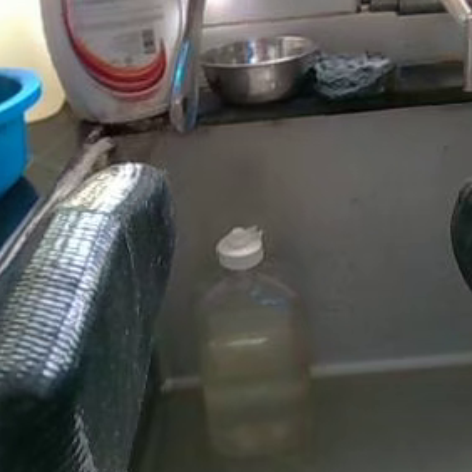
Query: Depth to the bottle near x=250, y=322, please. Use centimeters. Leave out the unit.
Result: 45.9
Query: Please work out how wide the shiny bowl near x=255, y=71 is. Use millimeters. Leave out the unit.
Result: 76
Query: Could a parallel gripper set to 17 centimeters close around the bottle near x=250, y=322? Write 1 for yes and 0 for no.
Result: 1
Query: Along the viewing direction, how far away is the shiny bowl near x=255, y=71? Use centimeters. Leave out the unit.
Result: 46.9
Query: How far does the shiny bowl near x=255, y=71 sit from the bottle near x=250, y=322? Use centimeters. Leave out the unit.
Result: 17.4
